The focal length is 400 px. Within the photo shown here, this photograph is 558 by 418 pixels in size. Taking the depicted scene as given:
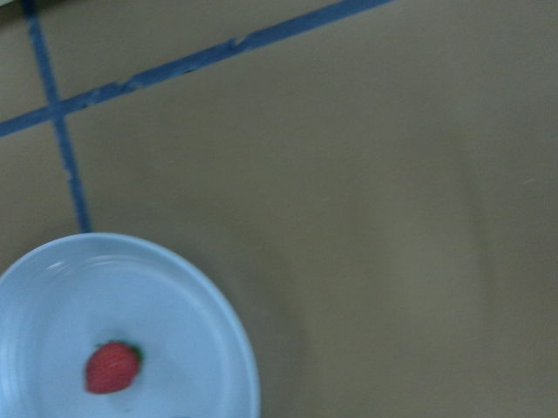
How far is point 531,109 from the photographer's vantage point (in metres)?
0.222

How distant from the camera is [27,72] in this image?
0.270m

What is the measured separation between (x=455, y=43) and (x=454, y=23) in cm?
1.1

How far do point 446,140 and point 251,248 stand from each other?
0.132 meters

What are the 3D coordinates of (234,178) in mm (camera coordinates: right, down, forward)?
(-28, -18, 252)

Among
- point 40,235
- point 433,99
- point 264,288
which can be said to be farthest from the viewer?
point 40,235

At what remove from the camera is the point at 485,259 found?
0.760 feet

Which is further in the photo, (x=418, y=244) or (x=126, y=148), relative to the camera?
(x=126, y=148)

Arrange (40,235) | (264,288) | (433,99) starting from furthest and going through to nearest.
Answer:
(40,235) → (264,288) → (433,99)

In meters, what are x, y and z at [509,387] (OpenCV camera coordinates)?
(0.134, 0.105, 0.234)

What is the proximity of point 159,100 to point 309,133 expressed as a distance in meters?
0.098

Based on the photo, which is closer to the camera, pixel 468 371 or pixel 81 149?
pixel 468 371

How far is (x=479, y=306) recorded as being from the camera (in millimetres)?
234

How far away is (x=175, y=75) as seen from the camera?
0.831 ft

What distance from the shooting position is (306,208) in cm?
24.6

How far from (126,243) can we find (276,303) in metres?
0.098

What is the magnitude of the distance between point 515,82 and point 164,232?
22.6 centimetres

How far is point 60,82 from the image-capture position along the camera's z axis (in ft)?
0.874

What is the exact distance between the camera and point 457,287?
0.772ft

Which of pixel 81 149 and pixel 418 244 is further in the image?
pixel 81 149

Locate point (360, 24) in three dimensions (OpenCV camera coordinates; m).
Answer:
(0.047, -0.106, 0.233)

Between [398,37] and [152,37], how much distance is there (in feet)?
0.494

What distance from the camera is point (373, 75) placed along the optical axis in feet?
0.769
